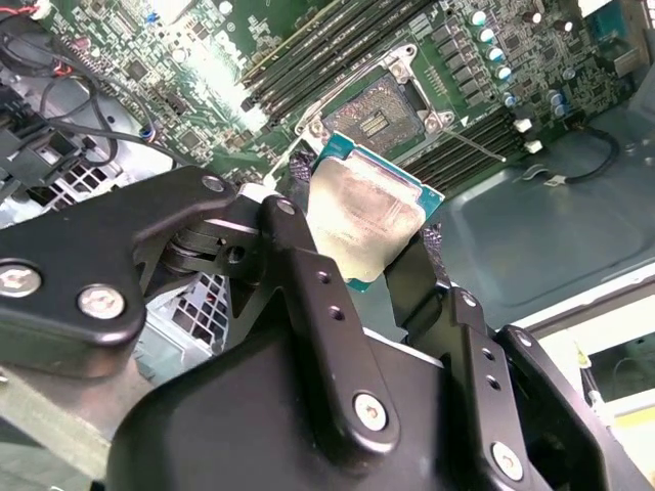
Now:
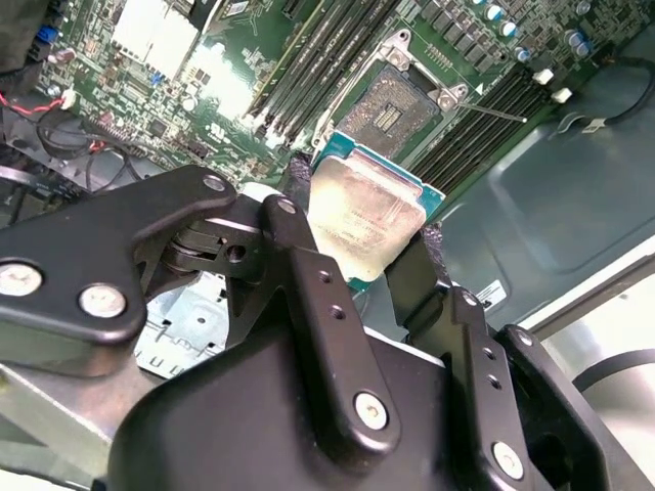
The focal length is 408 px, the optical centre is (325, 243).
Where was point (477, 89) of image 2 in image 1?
[462, 120]
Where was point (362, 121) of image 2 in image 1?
[350, 121]
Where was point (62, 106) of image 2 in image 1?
[33, 16]
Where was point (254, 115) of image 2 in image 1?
[245, 85]
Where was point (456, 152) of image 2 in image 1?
[428, 174]
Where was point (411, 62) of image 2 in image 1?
[410, 78]
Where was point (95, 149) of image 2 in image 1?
[60, 74]
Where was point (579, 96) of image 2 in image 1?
[547, 151]
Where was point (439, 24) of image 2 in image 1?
[445, 49]
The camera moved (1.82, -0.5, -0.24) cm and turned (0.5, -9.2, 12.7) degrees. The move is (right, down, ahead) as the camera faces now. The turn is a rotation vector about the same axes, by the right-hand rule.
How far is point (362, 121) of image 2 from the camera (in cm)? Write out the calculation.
In image 1: (350, 121)
Lens distortion: small
Without the rotation = (350, 121) rotated by (-0.5, 9.2, -12.7) degrees = (388, 113)
Disparity in x = 388 − 362 = 26 px
Pixels from centre = 388 − 325 = 63 px
Depth = (focal length × move right − pixels from centre × move ahead) / disparity = (408 × 1.82 − 63 × (-0.24)) / 26 = (742.56 − (-15.12)) / 26 = 757.68 / 26 = 29.1 cm
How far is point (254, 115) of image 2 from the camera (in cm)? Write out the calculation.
In image 1: (245, 85)
Lens distortion: small
Without the rotation = (245, 85) rotated by (-0.5, 9.2, -12.7) degrees = (280, 107)
Disparity in x = 280 − 254 = 26 px
Pixels from centre = 280 − 325 = -45 px
Depth = (focal length × move right − pixels from centre × move ahead) / disparity = (408 × 1.82 − (-45) × (-0.24)) / 26 = (742.56 − 10.8) / 26 = 731.76 / 26 = 28.1 cm
